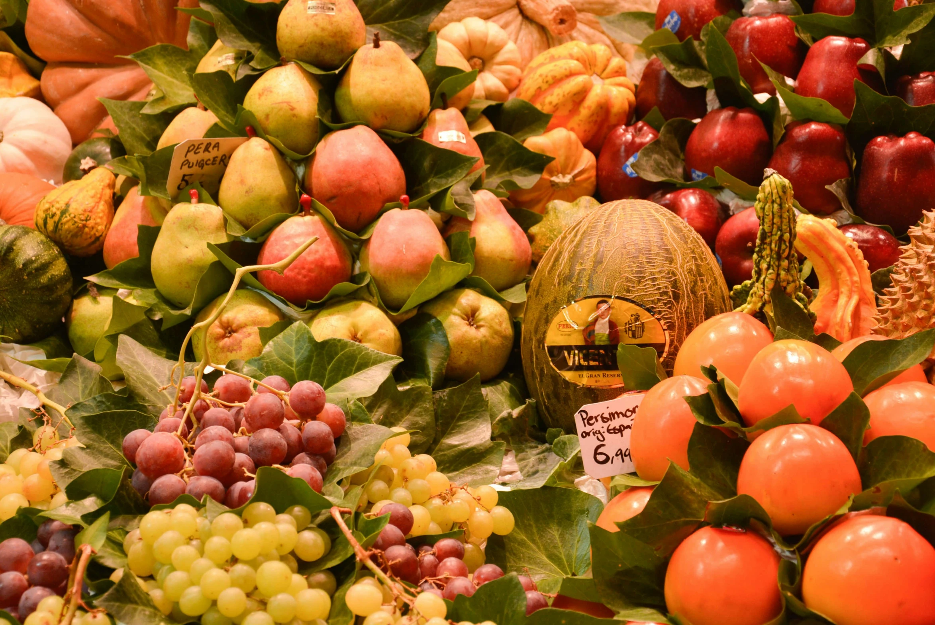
### how far away is the pear at <185, 249> from the camera in this shot
around 90.0 centimeters

### Kindly provide the distance between the pear at <185, 249> and the spot at pixel <828, 44>.
around 67.3 centimeters

### Camera distance of the melon at <612, 303>?
around 84.4 centimeters

### Is the persimmon at <798, 475> more remote from the camera than the red blushed pear at <310, 261>? Return a boolean.
false

### Which object, the spot at pixel <345, 61> or the spot at pixel <806, 464>, has more distance to the camera?
the spot at pixel <345, 61>

### What distance is the spot at pixel <399, 277> from the camera at?
around 90.8 centimeters

### Check whether the distance from the camera to the spot at pixel <828, 44> exceeds 50 centimeters. Return a boolean.
true

### From the red blushed pear at <310, 261>, how far is the persimmon at <798, 475>?
around 48.8 centimeters

